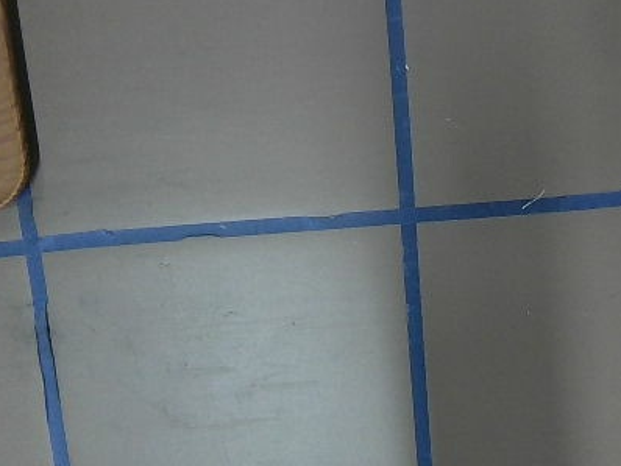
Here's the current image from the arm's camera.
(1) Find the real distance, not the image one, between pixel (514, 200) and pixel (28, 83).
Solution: 312 millimeters
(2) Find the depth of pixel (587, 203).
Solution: 446 millimeters
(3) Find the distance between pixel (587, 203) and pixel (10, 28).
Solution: 374 millimeters
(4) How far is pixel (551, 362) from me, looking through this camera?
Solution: 458 millimeters
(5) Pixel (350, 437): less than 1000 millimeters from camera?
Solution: yes
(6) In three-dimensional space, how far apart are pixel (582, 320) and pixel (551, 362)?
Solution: 34 millimeters
